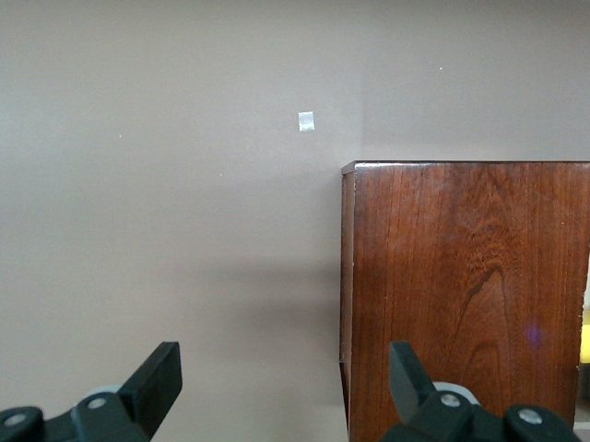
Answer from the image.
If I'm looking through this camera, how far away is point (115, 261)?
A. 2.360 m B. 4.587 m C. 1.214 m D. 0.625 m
D
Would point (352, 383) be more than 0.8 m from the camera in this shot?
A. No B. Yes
A
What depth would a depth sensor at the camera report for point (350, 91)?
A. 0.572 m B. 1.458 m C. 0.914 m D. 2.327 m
A
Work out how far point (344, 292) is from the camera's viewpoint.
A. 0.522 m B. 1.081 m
A
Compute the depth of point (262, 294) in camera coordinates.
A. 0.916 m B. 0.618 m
B
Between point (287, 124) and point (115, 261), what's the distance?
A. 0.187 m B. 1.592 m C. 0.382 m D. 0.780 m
C
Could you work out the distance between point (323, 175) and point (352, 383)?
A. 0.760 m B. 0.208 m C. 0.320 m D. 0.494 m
C
